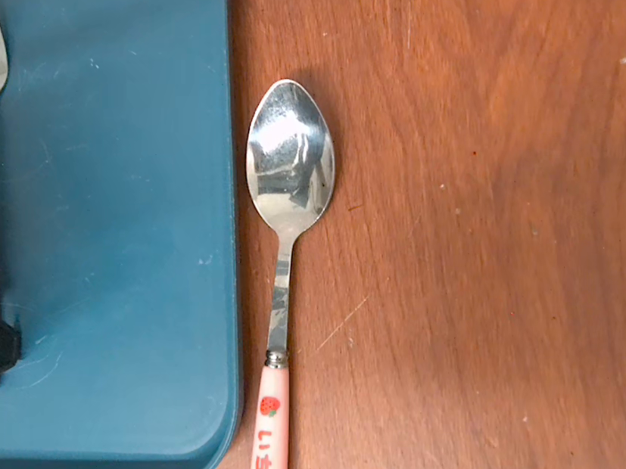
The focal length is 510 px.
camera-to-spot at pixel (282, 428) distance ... 17.7 cm
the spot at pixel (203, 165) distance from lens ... 20.2 cm
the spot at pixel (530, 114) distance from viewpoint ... 16.9 cm
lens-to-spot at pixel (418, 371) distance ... 17.2 cm
